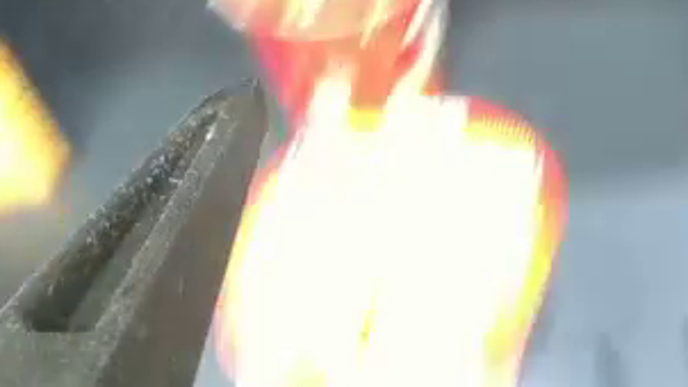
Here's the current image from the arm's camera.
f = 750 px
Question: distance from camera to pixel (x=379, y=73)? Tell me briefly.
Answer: Approximately 0.32 metres.

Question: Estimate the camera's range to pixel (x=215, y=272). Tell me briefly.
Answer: Close to 0.11 metres.

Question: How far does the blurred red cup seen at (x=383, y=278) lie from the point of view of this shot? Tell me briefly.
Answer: I'd estimate 0.16 metres.

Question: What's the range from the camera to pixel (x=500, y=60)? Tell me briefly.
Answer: I'd say 0.38 metres.

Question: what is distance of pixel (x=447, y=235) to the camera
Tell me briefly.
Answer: 0.16 metres.

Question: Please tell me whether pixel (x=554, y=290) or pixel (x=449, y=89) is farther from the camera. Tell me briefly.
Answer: Pixel (x=449, y=89), by depth.

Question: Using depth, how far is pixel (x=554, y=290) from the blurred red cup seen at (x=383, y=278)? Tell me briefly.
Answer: That's roughly 0.16 metres.

